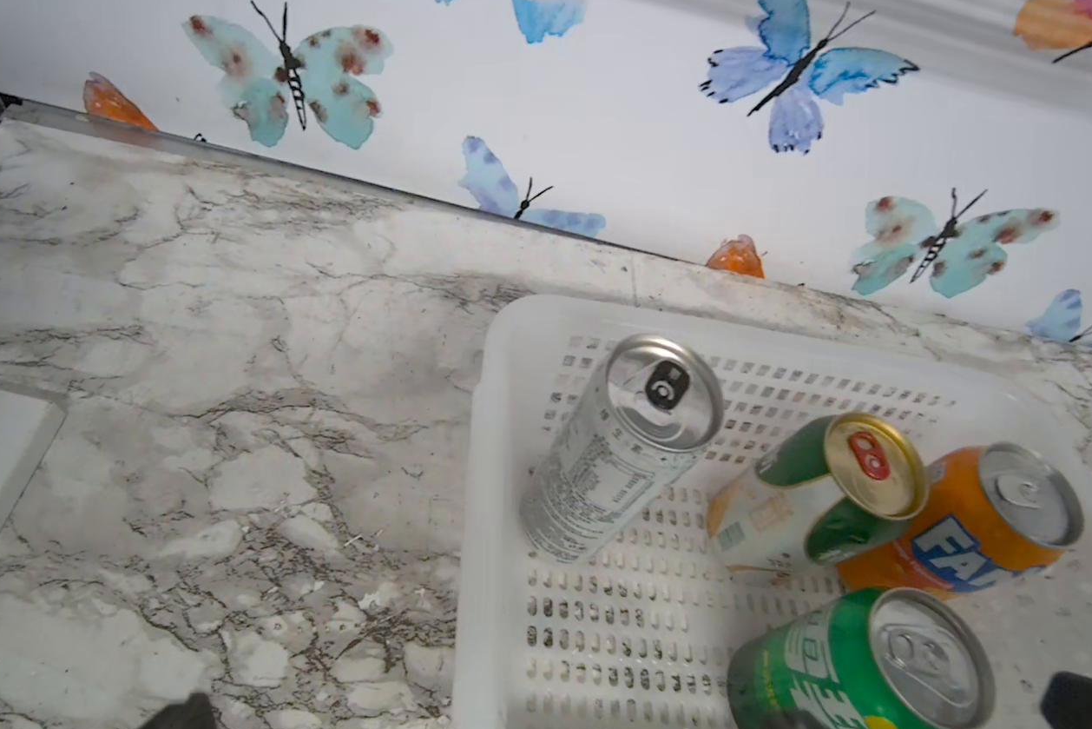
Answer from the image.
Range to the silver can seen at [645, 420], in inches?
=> About 9.3 in
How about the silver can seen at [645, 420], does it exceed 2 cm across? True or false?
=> True
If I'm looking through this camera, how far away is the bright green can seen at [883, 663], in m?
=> About 0.237 m
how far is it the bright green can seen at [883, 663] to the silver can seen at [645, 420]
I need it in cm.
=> About 13.4 cm
